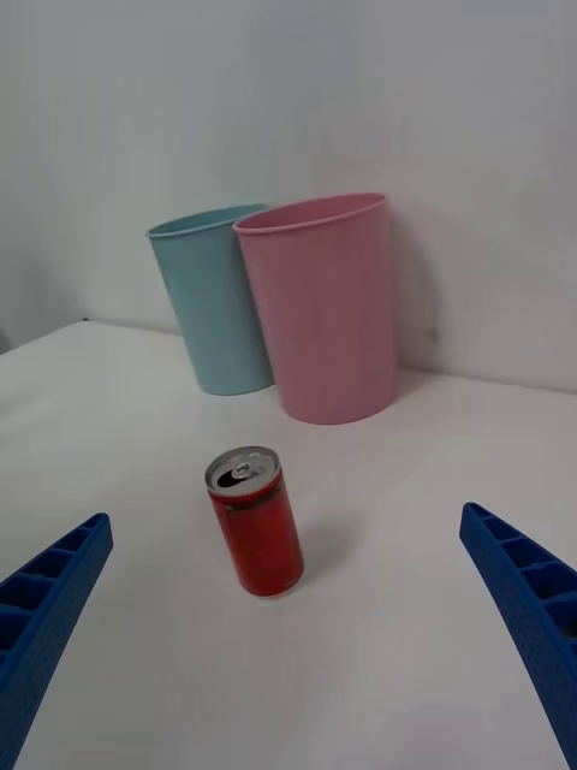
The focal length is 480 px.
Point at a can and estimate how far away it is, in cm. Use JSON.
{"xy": [253, 509], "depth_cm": 30.6}
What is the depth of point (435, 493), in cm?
41.0
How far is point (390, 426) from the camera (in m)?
0.514
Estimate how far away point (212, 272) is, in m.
0.552
